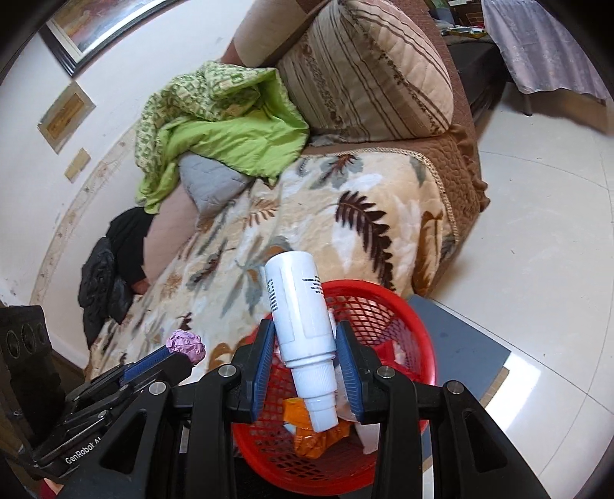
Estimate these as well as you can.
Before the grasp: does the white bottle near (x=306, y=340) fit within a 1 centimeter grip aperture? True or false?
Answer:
false
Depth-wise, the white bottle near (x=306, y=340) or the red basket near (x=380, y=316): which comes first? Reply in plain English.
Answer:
The white bottle is nearer.
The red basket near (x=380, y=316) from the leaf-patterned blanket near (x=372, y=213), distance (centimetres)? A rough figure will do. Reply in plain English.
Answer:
I get 15 centimeters.
